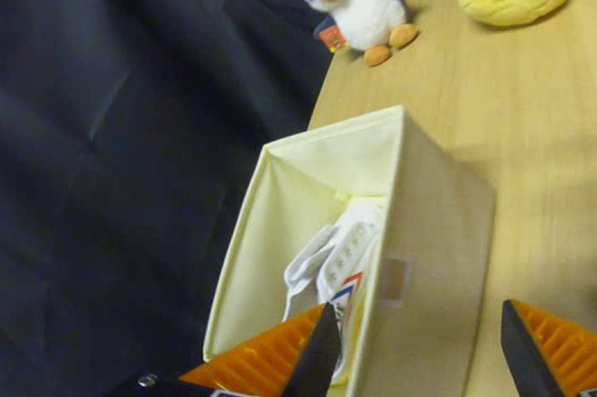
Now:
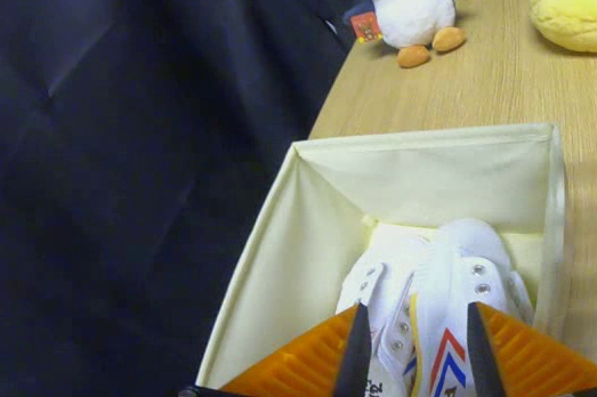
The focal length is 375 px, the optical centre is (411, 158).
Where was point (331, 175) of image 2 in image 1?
[299, 164]
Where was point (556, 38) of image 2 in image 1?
[482, 19]
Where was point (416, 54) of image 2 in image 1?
[377, 53]
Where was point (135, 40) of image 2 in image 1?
[153, 79]
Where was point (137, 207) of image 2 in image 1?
[183, 217]
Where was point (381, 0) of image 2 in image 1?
[338, 14]
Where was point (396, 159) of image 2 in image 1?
[322, 146]
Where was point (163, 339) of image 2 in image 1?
hidden
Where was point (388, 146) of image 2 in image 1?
[312, 138]
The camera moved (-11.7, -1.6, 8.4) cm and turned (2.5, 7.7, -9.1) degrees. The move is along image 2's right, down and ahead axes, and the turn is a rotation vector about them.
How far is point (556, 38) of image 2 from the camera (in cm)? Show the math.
Same point in image 1: (482, 19)
Lens distortion: too large to triangulate
Estimated depth ≈ 41.8 cm
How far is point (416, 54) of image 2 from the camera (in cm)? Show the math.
Same point in image 1: (377, 53)
Lens distortion: too large to triangulate
Estimated depth ≈ 54.1 cm
